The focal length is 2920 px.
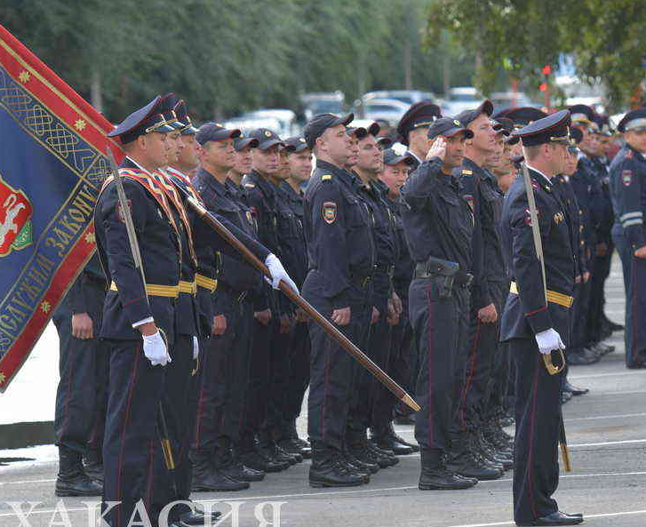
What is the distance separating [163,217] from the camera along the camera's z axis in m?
14.1

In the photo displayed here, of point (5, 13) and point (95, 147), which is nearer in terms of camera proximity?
point (95, 147)

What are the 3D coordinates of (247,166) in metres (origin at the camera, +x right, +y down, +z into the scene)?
(-0.48, -0.62, 18.54)

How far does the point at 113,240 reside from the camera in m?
13.7

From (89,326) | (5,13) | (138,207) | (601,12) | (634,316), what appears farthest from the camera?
(5,13)

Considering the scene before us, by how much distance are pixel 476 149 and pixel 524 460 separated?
4.26 metres

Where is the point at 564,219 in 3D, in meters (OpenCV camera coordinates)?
(1.24, -0.22, 15.01)

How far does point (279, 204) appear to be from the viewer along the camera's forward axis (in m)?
19.5

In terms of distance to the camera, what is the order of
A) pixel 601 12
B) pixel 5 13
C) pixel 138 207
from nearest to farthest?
pixel 138 207, pixel 601 12, pixel 5 13

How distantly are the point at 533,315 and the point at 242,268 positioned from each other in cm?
362

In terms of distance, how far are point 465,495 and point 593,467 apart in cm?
160

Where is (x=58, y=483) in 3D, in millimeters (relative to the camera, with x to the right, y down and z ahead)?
(-1537, 1274, 16946)

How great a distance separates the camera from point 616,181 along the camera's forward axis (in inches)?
1015

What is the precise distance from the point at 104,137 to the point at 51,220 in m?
0.53

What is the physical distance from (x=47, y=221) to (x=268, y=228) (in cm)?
387

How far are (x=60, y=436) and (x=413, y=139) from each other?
4319mm

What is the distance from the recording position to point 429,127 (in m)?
18.1

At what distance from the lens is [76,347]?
1693 cm

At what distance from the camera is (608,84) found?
4876 centimetres

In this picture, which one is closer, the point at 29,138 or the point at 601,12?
the point at 29,138

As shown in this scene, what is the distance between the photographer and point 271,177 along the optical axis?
776 inches

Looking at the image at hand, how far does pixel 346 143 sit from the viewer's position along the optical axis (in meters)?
17.5

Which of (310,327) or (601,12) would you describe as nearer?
(310,327)
